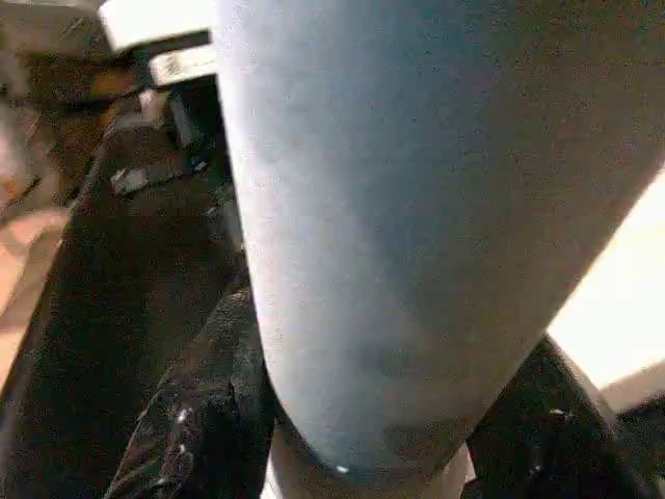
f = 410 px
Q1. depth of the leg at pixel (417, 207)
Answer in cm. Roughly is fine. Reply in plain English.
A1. 4 centimetres.

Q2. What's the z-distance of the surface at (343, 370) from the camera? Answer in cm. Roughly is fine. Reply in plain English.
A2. That's 6 centimetres.

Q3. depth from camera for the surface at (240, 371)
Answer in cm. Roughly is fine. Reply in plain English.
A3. Its depth is about 8 centimetres.

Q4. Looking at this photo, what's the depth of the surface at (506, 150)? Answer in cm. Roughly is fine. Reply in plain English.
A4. It's 4 centimetres away.

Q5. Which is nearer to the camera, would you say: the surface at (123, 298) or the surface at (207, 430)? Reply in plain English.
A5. The surface at (207, 430) sits closer.

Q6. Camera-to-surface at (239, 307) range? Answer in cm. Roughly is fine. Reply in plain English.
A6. 9 centimetres from the camera.

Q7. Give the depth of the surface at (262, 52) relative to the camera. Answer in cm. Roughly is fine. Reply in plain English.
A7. I'd estimate 4 centimetres.

